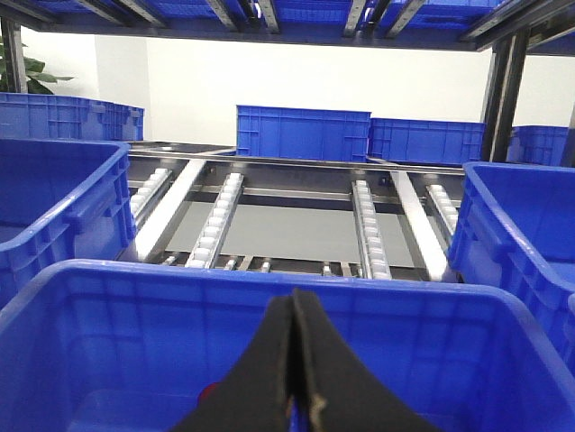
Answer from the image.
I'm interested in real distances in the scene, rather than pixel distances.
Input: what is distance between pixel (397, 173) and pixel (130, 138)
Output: Best guess: 1.280 m.
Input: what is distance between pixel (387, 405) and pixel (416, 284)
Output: Best guess: 0.361 m.
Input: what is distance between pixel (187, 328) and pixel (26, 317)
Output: Best guess: 0.138 m.
